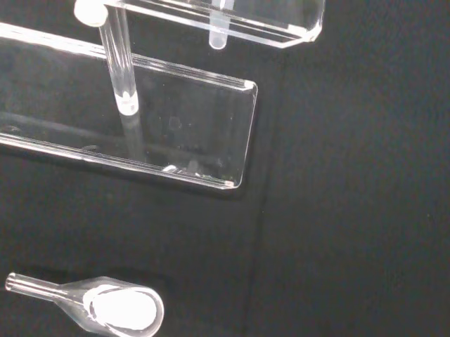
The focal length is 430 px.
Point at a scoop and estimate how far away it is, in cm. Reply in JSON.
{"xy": [105, 309], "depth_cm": 28.5}
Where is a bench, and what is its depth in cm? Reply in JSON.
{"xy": [351, 210], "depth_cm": 34.5}
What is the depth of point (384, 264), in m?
0.335
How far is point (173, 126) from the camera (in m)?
0.344
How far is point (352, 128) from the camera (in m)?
0.369
